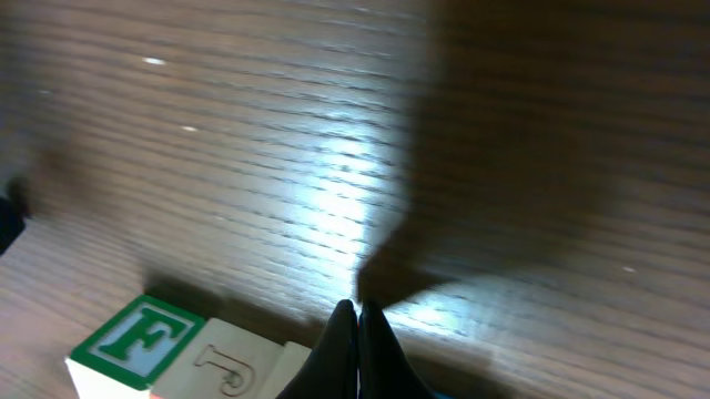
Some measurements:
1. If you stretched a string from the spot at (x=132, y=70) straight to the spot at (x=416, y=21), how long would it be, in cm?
7.4cm
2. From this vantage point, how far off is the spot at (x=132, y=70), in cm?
9.3cm
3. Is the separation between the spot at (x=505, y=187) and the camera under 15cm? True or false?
true
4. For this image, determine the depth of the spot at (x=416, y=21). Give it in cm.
6.7cm
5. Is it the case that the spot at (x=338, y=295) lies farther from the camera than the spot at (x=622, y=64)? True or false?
true
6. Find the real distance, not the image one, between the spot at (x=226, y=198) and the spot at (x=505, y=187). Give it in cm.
7.3cm
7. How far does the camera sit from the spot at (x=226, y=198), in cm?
10.2cm
